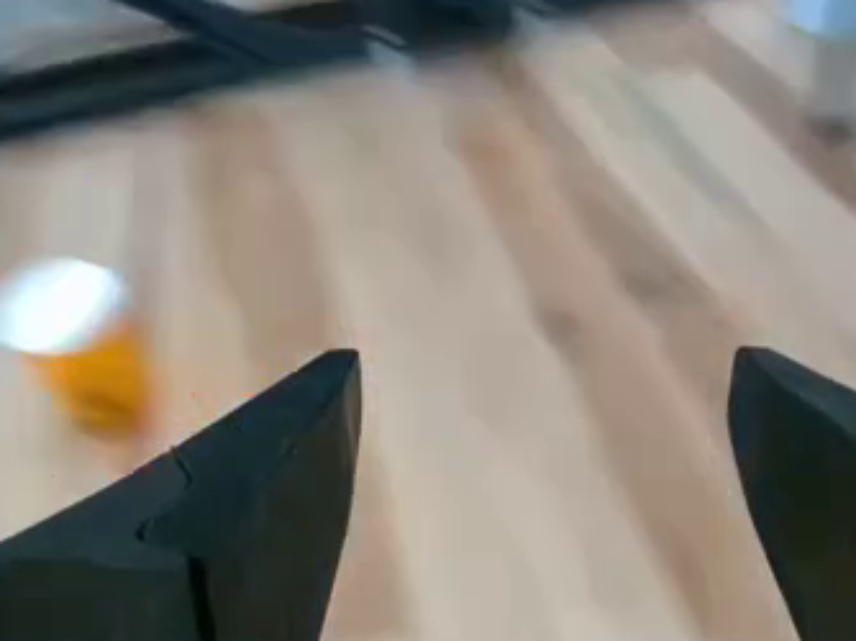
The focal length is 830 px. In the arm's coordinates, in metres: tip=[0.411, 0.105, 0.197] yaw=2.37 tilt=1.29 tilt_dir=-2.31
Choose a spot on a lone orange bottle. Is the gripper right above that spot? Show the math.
Lone orange bottle: pixel (78, 342)
Where the gripper would land: below the picture
Gap right in the picture ≈ -0.183 m
Gap up in the picture ≈ 0.160 m
Picture right, in the arm's axes = (cos(yaw), sin(yaw)) = (cos(2.37), sin(2.37)) = (-0.717, 0.697)
Picture up, in the arm's axes = (-sin(yaw), cos(yaw)) = (-0.697, -0.717)
Move = gap right × picture right + gap up × picture up = -0.183 × (-0.717, 0.697) + 0.160 × (-0.697, -0.717) = (0.020, -0.242) m
Goal = tip + move = (0.411, 0.105) + (0.020, -0.242) = (0.431, -0.137) m
Length of the move = √(0.020² + (-0.242)²) = 0.243 m
Lined up (within 0.02 m)? 0.243 ≥ 0.02, so no
